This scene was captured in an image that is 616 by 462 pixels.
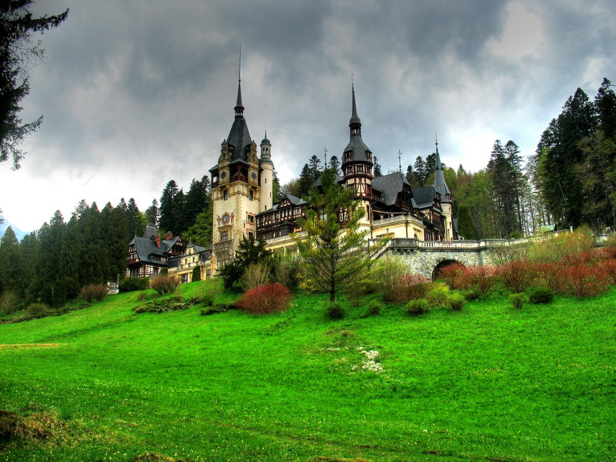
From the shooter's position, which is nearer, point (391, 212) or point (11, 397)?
point (11, 397)

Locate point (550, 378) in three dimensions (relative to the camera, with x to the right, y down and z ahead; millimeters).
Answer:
(8940, 5451, 17906)

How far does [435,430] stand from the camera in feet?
45.3

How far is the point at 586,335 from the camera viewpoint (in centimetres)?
2189

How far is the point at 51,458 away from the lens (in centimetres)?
979

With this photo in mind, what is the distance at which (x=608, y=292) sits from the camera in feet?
94.3

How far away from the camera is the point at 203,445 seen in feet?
38.1

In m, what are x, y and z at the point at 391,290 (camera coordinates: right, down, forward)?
(5.76, 4.11, 33.28)

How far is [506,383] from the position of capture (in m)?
17.9

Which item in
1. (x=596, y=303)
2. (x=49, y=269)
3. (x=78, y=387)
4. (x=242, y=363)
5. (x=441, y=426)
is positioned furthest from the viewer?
(x=49, y=269)

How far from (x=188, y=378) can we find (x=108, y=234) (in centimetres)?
4261

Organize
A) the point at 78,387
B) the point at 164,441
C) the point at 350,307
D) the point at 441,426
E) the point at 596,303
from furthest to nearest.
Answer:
the point at 350,307
the point at 596,303
the point at 78,387
the point at 441,426
the point at 164,441

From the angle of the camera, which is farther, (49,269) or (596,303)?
(49,269)

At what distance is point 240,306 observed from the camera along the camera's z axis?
36906mm

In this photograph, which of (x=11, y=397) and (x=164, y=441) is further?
(x=11, y=397)

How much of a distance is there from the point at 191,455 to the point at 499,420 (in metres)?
9.38

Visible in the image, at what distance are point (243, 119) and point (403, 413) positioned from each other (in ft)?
203

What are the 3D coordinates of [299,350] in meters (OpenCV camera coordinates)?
(-0.45, 6.03, 24.50)

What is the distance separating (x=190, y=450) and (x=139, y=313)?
31454mm

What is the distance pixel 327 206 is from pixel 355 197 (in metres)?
18.5

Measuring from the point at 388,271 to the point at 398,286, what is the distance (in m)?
2.12

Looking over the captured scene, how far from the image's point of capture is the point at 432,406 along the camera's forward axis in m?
16.4

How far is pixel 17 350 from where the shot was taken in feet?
84.2
